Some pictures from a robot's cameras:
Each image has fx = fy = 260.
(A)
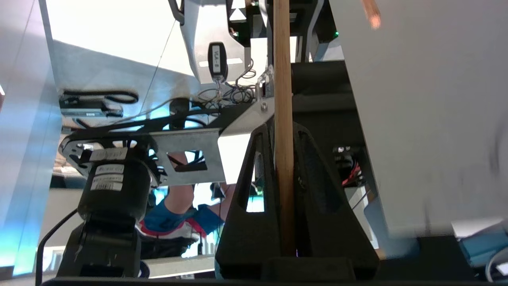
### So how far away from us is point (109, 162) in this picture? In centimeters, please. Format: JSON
{"estimate_cm": 36.0}

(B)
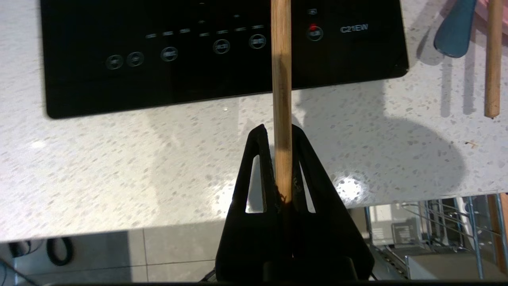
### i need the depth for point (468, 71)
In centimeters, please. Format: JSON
{"estimate_cm": 20.2}

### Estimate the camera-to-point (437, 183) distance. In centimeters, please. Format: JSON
{"estimate_cm": 20.2}

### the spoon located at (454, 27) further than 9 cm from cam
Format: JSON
{"estimate": true}

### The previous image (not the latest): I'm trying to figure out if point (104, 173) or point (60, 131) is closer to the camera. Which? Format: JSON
{"estimate": "point (104, 173)"}

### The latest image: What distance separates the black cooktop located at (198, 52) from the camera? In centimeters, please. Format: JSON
{"estimate_cm": 21.6}

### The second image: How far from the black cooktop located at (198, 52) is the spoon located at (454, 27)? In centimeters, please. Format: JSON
{"estimate_cm": 19.5}

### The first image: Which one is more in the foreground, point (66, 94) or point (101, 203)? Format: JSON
{"estimate": "point (101, 203)"}

